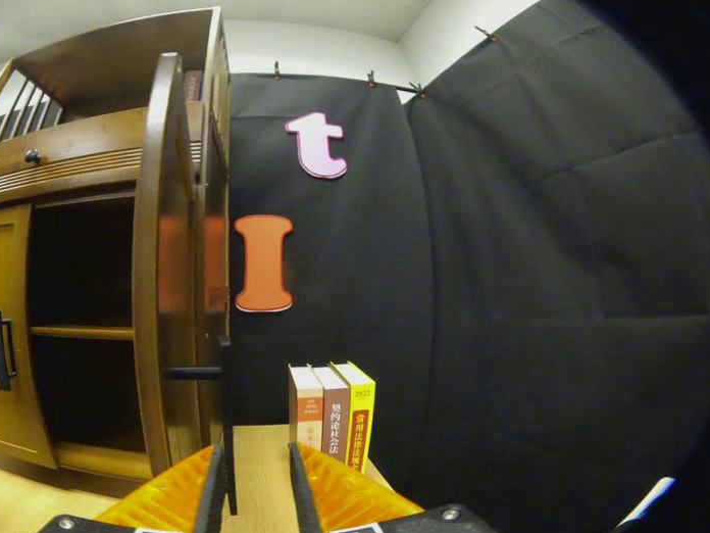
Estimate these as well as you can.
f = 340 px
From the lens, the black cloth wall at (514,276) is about 84.9cm away.
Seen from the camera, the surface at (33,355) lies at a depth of 30.2cm.
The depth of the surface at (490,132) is 91.1cm.
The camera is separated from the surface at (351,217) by 109.0cm.
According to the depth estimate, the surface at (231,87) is 102.8cm from the camera.
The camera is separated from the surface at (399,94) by 129.9cm.
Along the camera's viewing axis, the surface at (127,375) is 68.8cm out.
